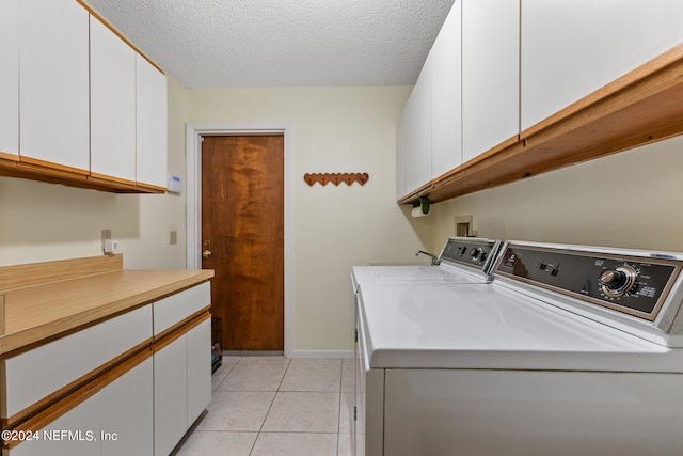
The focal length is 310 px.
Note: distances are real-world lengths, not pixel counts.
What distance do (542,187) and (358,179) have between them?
169 cm

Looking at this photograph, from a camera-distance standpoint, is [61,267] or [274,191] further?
[274,191]

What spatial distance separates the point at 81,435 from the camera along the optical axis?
970mm

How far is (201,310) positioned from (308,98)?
1986mm

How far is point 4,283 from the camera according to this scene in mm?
1304

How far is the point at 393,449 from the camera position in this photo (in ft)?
1.91

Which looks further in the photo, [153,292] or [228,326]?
[228,326]

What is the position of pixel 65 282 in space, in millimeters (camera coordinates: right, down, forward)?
(-1348, 266, 1522)

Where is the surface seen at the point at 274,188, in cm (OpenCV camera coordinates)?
(-62, -36, 288)

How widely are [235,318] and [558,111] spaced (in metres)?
2.86

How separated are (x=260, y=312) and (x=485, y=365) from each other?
102 inches

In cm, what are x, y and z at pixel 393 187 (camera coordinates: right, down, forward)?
(46, -36, 280)

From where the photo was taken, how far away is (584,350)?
559mm

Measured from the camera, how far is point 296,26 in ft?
6.44

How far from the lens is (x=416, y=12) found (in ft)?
6.07

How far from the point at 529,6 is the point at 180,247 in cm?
285

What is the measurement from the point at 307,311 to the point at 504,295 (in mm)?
2057

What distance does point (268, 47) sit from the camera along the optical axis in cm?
219

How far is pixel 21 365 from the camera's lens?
31.3 inches

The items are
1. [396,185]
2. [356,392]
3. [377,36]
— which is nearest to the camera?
[356,392]

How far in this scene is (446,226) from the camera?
2422mm

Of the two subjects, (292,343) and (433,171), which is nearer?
(433,171)

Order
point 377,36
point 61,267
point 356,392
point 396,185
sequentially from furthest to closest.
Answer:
point 396,185 → point 377,36 → point 61,267 → point 356,392
